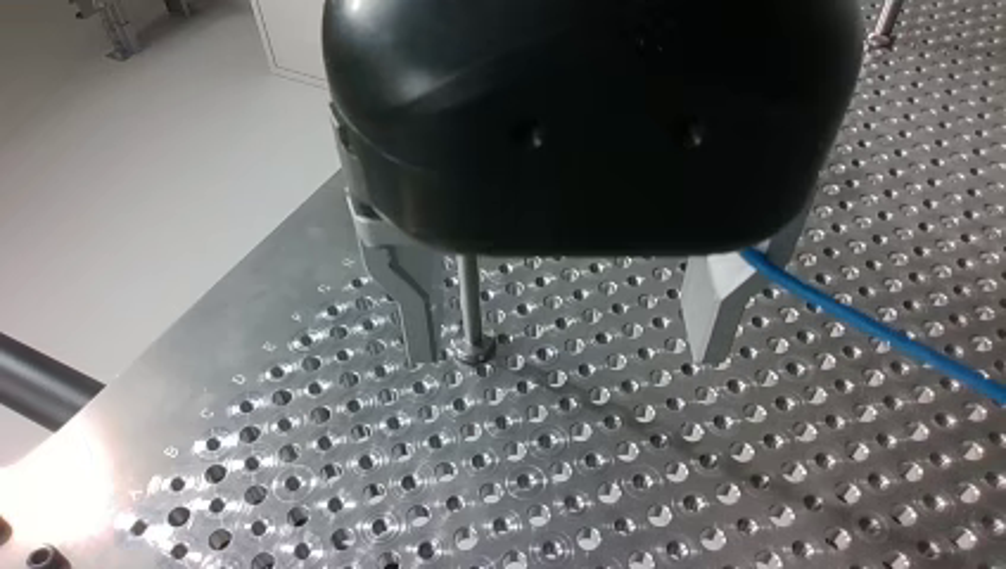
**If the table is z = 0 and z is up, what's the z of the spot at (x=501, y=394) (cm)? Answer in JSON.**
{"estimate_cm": 0.0}

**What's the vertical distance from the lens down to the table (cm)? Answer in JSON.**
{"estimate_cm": 25.4}

